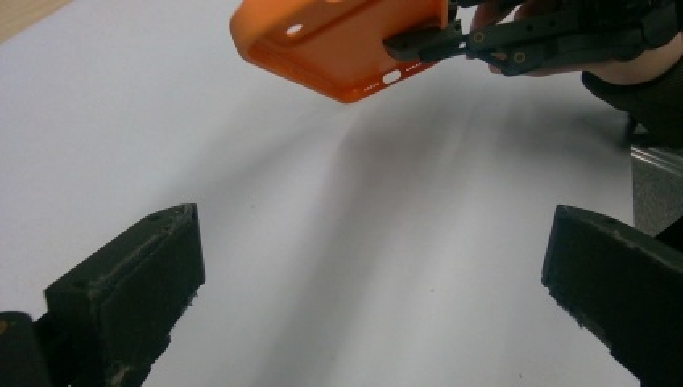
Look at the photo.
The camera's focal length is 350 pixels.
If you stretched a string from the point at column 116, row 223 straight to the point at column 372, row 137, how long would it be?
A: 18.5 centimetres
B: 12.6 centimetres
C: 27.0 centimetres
A
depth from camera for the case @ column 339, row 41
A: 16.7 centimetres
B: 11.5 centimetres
A
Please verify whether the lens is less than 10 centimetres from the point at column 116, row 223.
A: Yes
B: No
B
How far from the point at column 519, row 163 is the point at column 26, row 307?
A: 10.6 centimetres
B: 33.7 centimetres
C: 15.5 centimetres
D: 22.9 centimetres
B
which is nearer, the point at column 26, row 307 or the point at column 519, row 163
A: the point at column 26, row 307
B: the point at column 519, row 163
A
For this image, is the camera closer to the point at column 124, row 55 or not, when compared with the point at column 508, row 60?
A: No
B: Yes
A
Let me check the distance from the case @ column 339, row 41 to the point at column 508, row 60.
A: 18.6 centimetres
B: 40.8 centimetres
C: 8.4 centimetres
C
